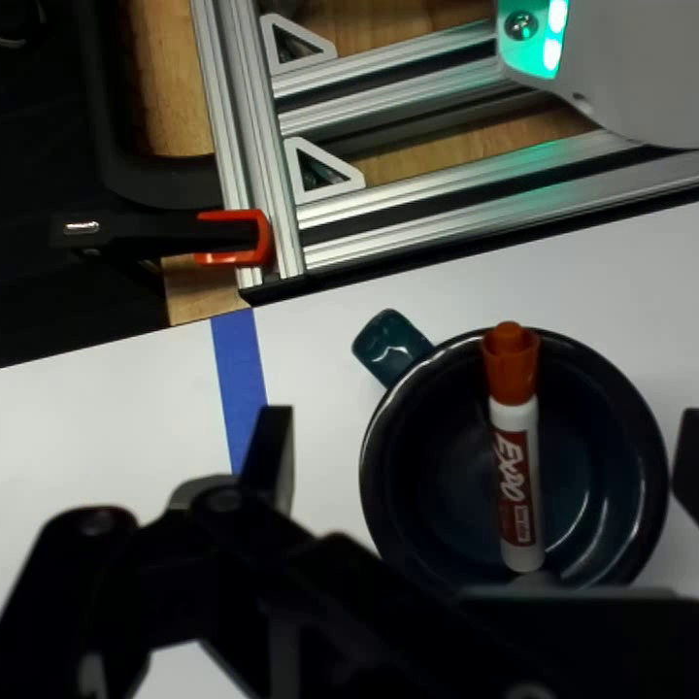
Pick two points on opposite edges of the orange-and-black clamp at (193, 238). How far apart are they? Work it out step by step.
True size ~ 10.8 cm
Endpoints: (50, 238), (271, 238)
Apparent size = 271 - 50 = 221 px
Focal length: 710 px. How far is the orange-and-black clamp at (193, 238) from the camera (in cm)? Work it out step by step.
Depth = focal length * true size / apparent size = 710 * 10.8 / 221 = 34.7 cm
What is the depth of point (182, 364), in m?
0.369
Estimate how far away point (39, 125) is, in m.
1.340
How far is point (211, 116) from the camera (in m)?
0.386
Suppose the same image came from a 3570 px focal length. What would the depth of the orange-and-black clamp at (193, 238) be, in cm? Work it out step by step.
Depth = focal length * true size / apparent size = 3570 * 10.8 / 221 = 174.5 cm
